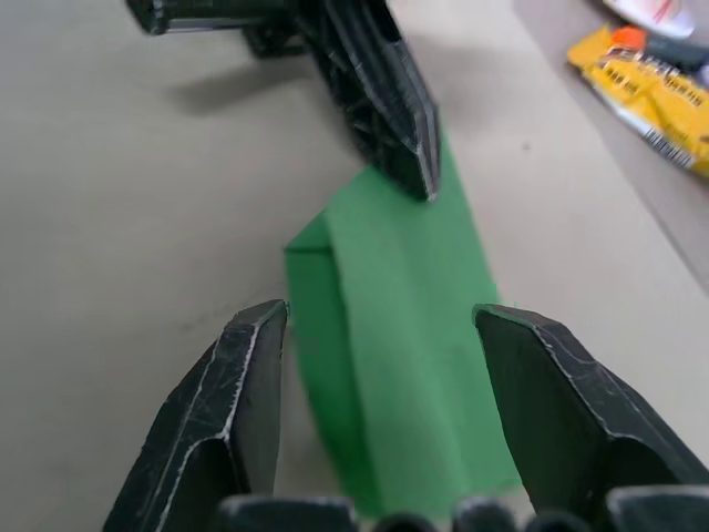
Q: Find the depth of point <361, 344>. Use millimetres. Answer in JSON.
A: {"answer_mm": 117}
Q: What is the depth value of point <682, 238> in millimetres? Answer in JSON.
A: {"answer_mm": 233}
Q: What's the distance from my viewpoint to point <597, 486> in millimetres? Answer in JSON.
A: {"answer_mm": 61}
Q: what is distance between point <537, 369> and point <398, 72>
Use millimetres. Answer in JSON.
A: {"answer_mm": 103}
Q: Okay, point <306, 113> versus point <449, 441>: which one's closer to the camera? Answer in JSON.
A: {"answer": "point <449, 441>"}
Q: Could you estimate how far point <398, 72> is from the camera in millimetres? Answer in JSON.
A: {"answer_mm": 137}
Q: Give me the range from the camera to point <537, 369>. Use millimetres. Answer in JSON.
A: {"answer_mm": 73}
Q: What's the 3D distance point <361, 344> to point <306, 113> in millimetres? Answer in JSON.
A: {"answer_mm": 96}
